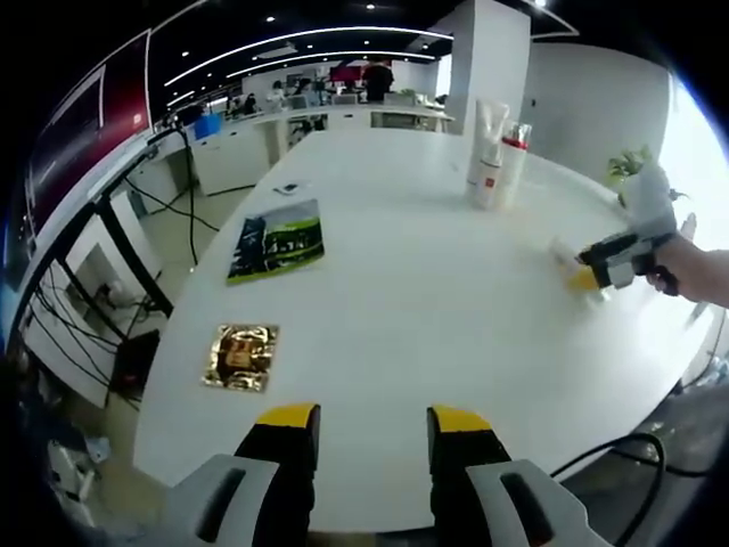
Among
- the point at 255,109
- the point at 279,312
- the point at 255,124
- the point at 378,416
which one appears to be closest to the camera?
the point at 378,416

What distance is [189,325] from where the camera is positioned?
0.20m

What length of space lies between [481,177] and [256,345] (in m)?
0.37

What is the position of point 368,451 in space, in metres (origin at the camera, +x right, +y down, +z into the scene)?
(-0.005, 0.102, 0.136)

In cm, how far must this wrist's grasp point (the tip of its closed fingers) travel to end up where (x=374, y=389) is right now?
4.5

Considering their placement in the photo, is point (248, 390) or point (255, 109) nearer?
point (248, 390)

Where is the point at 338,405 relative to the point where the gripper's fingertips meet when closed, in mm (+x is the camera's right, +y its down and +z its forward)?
(-23, 25, 33)

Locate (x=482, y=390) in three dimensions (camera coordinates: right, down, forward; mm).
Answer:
(82, 71, 164)

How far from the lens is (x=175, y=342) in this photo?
180 mm

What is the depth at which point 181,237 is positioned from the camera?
168.1cm

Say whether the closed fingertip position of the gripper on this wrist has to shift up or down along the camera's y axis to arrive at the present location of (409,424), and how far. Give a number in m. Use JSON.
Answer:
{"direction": "down", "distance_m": 0.037}

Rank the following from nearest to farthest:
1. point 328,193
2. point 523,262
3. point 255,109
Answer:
point 523,262 → point 328,193 → point 255,109

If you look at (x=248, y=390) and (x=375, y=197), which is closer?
(x=248, y=390)

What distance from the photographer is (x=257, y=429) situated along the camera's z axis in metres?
0.08

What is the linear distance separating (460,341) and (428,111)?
112.46 inches

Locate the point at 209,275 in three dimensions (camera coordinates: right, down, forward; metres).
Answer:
(-0.204, -0.028, 0.243)

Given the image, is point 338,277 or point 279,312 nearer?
point 279,312

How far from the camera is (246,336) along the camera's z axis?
0.19m

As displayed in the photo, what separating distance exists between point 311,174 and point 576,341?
0.52 meters

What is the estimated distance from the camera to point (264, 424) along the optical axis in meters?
0.08

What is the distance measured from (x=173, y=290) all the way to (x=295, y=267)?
1.68 m

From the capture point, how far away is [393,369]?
0.18 metres

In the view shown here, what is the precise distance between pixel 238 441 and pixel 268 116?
317.0 centimetres

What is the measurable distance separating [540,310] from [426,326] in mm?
134

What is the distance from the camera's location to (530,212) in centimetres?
37.2

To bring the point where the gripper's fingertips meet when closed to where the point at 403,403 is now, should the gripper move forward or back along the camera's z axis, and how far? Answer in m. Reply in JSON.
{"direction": "forward", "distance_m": 0.035}

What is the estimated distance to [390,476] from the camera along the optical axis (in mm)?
124
